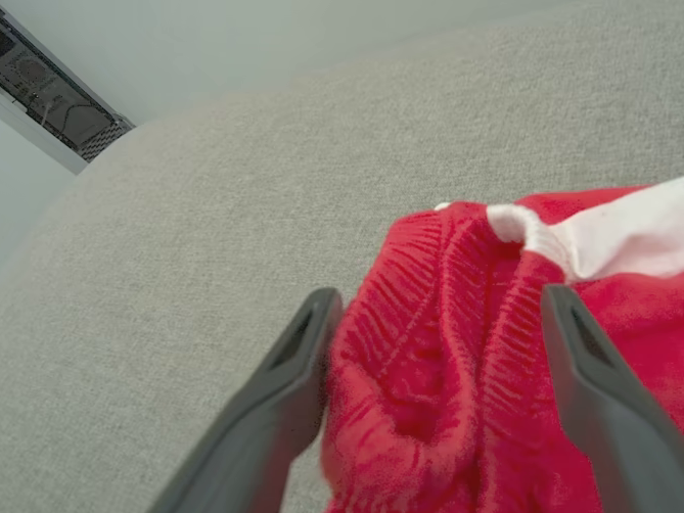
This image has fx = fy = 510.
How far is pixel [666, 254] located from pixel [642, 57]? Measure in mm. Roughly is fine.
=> Approx. 139 millimeters.
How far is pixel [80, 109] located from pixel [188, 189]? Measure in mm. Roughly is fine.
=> Approx. 1766 millimeters.
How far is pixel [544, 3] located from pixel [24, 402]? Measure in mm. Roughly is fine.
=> Approx. 600 millimeters.
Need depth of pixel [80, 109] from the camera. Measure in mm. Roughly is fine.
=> Approx. 1872 millimeters.
